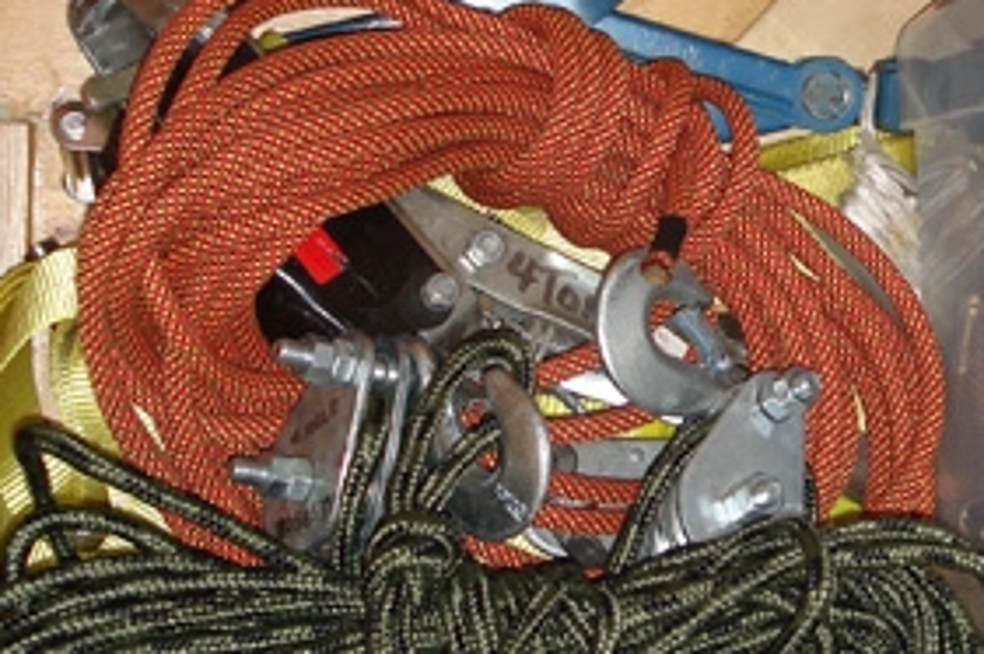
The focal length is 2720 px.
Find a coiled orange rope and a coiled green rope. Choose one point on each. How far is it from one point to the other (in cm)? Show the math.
Coiled orange rope: pixel (499, 152), depth ≈ 100.7 cm
Coiled green rope: pixel (470, 652), depth ≈ 89.3 cm
Offset in the image plane ≈ 17.1 cm
Depth offset = 100.7 - 89.3 = 11.4 cm
Total distance = √(offset in the image plane² + depth offset²) = √(17.1² + 11.4²) = 20.6 cm
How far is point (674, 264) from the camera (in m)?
1.015
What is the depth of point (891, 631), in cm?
96.2
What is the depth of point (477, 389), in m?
0.981
